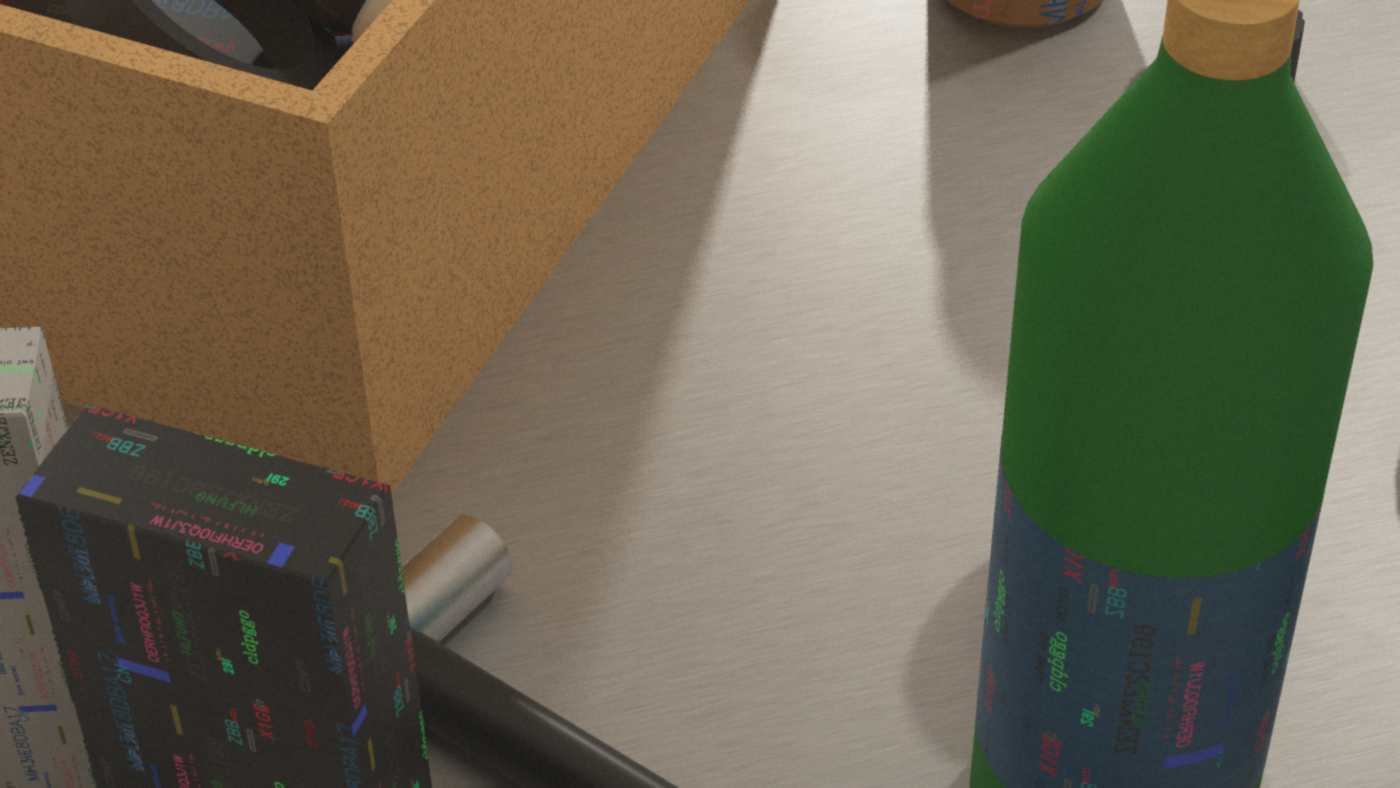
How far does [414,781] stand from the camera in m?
0.763

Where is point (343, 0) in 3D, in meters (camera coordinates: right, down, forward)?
(-0.122, -0.135, 0.904)

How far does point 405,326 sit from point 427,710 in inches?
5.49

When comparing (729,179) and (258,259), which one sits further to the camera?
(729,179)

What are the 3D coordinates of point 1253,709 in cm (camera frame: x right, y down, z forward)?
(15.6, 8.9, 74.3)

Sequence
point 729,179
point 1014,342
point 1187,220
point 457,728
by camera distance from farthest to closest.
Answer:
1. point 729,179
2. point 457,728
3. point 1014,342
4. point 1187,220

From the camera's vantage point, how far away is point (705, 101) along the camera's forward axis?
1.086 m

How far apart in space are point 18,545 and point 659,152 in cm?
38.2

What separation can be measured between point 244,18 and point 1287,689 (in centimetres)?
43.6

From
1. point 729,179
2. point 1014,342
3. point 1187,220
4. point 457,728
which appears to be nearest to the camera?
point 1187,220

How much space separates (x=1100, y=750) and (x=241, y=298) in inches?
12.85

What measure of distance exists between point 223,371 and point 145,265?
0.047m

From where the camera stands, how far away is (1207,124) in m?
0.619

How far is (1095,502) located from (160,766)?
277 mm

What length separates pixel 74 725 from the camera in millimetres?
812

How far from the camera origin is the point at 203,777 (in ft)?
2.459

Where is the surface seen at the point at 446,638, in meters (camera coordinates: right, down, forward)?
(-0.084, 0.081, 0.881)

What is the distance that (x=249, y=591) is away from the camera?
2.229 feet

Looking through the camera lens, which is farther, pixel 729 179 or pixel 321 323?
pixel 729 179

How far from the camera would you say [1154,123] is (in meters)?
0.627

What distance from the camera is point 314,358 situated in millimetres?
885

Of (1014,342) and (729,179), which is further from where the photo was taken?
(729,179)

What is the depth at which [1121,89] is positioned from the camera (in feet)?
3.568
